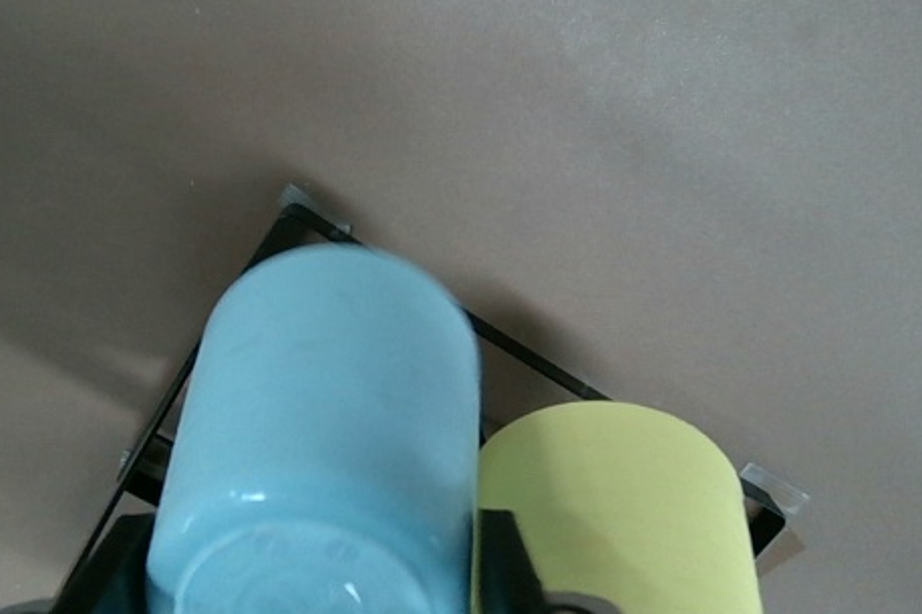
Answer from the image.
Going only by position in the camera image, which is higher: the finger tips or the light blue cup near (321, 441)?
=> the light blue cup near (321, 441)
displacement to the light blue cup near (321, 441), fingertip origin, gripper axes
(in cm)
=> 0.2cm right / 3.1cm up / 2.3cm back
